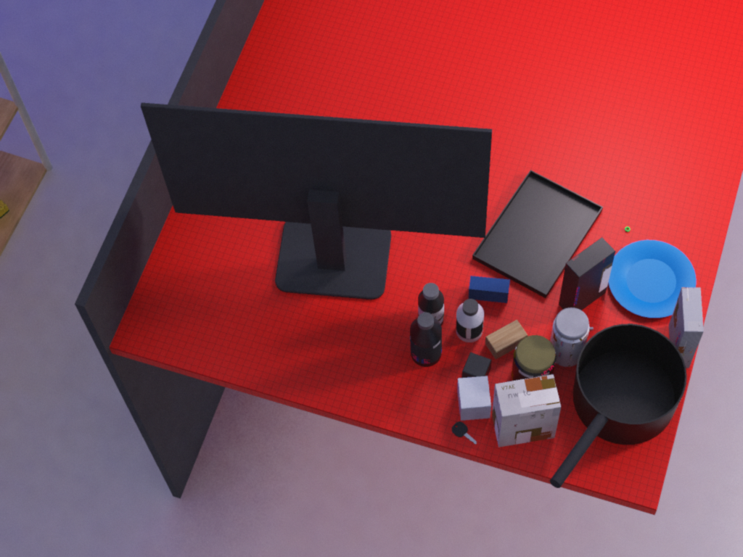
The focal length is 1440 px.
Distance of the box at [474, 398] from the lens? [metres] Around 2.69 m
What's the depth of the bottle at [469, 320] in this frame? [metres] Around 2.73 m
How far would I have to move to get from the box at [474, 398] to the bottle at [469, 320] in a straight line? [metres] Around 0.15 m
